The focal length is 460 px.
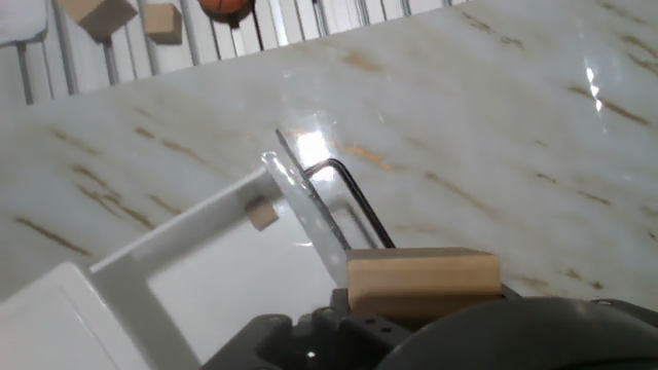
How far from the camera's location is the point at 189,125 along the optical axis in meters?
0.488

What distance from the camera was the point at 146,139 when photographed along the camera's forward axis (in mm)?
487

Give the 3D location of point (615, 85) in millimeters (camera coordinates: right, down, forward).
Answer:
(294, -106, 491)

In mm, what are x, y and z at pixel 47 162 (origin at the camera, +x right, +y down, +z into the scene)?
(-299, -25, 486)

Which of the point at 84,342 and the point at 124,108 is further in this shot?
the point at 124,108

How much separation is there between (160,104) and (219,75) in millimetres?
68

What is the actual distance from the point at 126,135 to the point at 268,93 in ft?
0.506

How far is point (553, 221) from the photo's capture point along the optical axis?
481mm

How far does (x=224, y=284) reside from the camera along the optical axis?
0.372m

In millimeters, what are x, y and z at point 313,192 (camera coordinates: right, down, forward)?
(-15, 4, 305)

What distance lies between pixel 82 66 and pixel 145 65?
0.217 feet

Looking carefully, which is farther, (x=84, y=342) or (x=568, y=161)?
(x=568, y=161)

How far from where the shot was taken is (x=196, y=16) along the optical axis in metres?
0.500

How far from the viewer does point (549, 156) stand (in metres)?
0.486

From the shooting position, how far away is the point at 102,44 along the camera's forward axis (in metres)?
0.497

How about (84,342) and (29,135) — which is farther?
(29,135)

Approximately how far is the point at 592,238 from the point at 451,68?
0.228 metres

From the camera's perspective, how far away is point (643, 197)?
483 mm

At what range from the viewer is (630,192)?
0.484 metres

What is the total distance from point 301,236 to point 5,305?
19.8 centimetres

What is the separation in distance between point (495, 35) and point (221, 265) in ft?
1.196
